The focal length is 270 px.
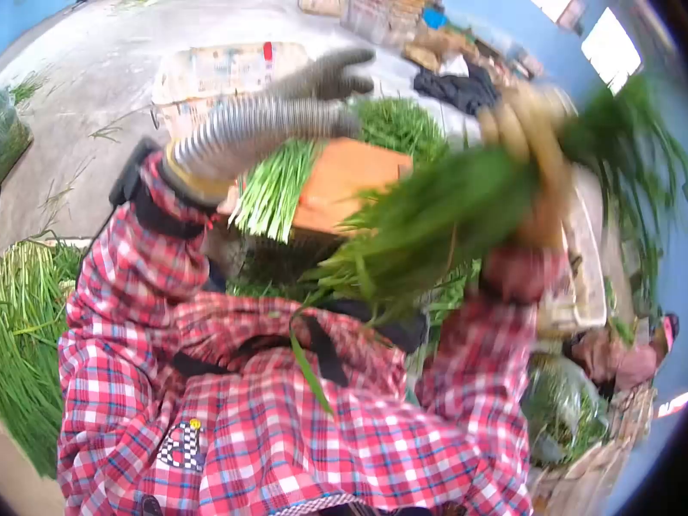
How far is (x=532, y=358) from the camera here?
2.849 feet

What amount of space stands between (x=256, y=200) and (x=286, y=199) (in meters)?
0.08

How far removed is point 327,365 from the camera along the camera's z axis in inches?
12.70

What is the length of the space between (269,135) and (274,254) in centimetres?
74.3

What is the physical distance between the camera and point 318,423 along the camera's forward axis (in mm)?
190

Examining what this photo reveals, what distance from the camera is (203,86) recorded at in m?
0.92

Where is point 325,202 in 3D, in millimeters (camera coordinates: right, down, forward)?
(-47, -146, 682)

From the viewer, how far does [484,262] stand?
22.9cm

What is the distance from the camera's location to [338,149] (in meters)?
0.76

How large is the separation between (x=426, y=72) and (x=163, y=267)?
8.160 feet

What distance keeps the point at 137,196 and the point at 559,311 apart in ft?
3.75

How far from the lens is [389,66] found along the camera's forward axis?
1.75m

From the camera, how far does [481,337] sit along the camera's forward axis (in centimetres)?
24.0

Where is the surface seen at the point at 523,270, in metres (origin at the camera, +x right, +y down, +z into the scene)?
(0.156, 0.013, 0.189)

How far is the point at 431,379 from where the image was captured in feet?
0.94

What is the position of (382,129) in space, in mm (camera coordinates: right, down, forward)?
(194, -604, 1136)
